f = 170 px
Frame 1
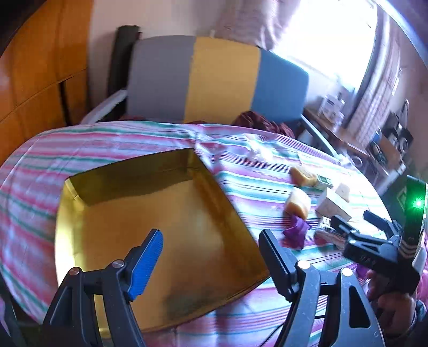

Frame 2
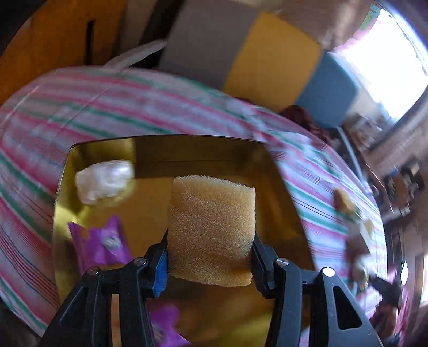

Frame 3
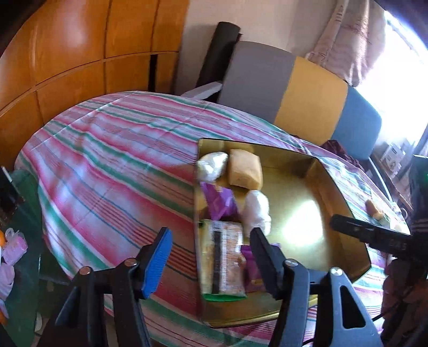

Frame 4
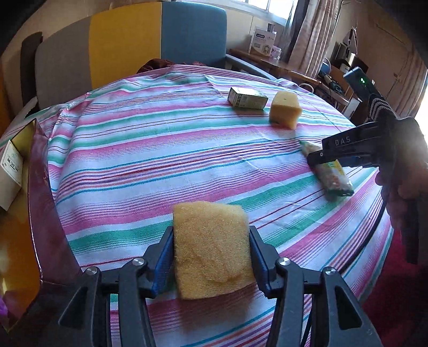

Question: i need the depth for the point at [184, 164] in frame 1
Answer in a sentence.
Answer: The point at [184, 164] in frame 1 is at a depth of 340 mm.

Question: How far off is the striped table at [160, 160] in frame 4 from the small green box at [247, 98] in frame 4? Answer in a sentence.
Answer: The estimated distance from the striped table at [160, 160] in frame 4 to the small green box at [247, 98] in frame 4 is 207 mm.

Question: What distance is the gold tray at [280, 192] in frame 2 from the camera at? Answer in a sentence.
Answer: The estimated depth of the gold tray at [280, 192] in frame 2 from the camera is 219 mm.

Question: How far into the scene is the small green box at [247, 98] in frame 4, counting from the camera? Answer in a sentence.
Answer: In camera coordinates, the small green box at [247, 98] in frame 4 has a depth of 270 mm.

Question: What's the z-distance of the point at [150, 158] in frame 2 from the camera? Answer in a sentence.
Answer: The distance between the camera and the point at [150, 158] in frame 2 comes out to 208 mm.

